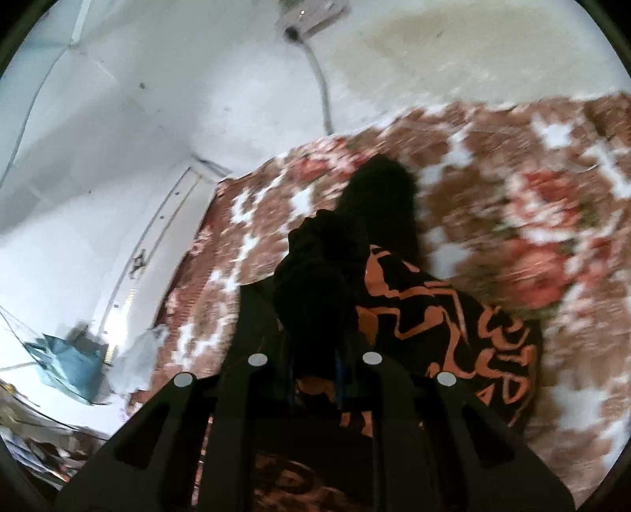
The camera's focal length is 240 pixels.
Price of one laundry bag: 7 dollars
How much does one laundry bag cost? One laundry bag costs 7 dollars.
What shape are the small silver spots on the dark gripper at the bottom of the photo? The small silver spots are round.
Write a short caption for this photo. Gripper over dark patterned cloth on floral fabric
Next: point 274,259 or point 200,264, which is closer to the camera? point 274,259
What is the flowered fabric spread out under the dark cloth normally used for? It is normally used as a cover to lie on or keep warm under.
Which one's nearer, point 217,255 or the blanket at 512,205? blanket at 512,205
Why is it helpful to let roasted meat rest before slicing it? Resting helps the meat keep more of its juices when it is cut.
